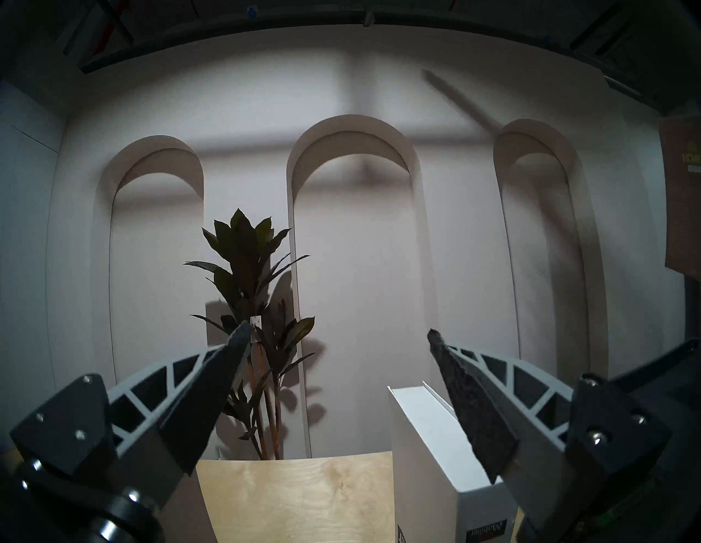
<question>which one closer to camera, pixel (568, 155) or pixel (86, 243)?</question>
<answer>pixel (86, 243)</answer>
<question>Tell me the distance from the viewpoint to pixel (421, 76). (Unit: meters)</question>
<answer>1.62</answer>
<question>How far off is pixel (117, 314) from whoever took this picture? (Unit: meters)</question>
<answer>1.57</answer>
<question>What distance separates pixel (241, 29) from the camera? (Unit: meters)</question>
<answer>1.63</answer>
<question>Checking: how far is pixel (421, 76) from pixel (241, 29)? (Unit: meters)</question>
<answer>1.35</answer>
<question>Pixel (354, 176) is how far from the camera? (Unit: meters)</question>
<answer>1.73</answer>
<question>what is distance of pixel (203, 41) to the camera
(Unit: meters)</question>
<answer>1.59</answer>
